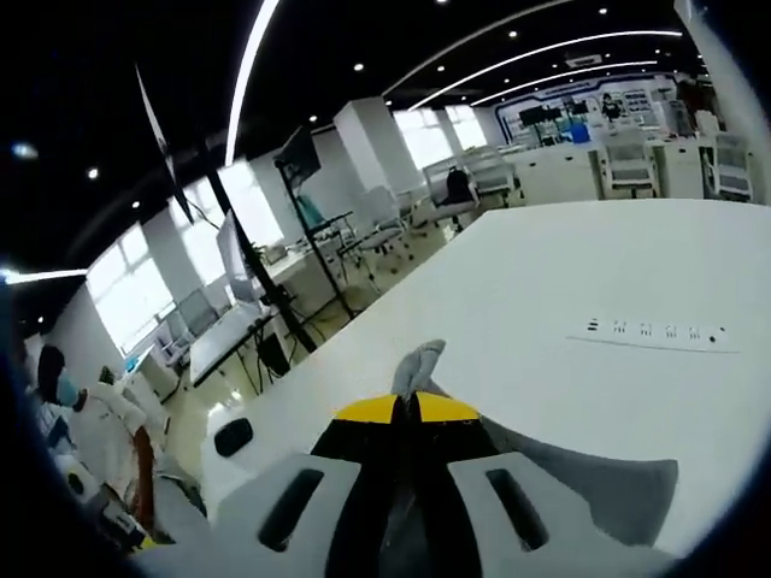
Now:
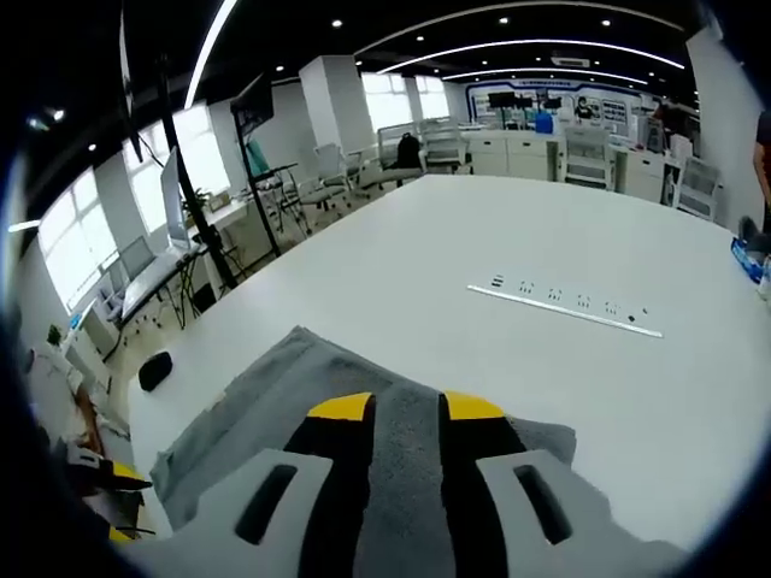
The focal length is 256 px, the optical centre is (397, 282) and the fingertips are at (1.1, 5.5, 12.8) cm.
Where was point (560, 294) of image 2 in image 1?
[651, 328]
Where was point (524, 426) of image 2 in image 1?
[644, 468]
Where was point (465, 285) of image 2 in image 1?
[563, 335]
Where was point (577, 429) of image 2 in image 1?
[680, 460]
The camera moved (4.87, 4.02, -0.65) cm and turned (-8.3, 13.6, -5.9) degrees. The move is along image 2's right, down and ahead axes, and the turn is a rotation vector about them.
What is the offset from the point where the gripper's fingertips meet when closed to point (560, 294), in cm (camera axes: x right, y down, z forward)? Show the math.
Match in image 1: (651, 328)
Lens distortion: too large to triangulate
Depth ≈ 29.2 cm
Right of the camera ≈ 21.9 cm
Down from the camera ≈ 1.7 cm
From the fingertips = (right, down, depth) - fingertips = (21.9, 1.7, 29.2) - (1.1, 5.5, 12.8) = (20.8, -3.8, 16.4) cm
If I closed now, would that point be between the fingertips? no
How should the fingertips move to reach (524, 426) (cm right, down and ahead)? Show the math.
Match in image 1: (644, 468)
Lens distortion: too large to triangulate
Depth ≈ 17.3 cm
Right of the camera ≈ 10.9 cm
Down from the camera ≈ 12.4 cm
From the fingertips = (right, down, depth) - fingertips = (10.9, 12.4, 17.3) - (1.1, 5.5, 12.8) = (9.8, 6.9, 4.5) cm
If I closed now, would that point be between the fingertips? no
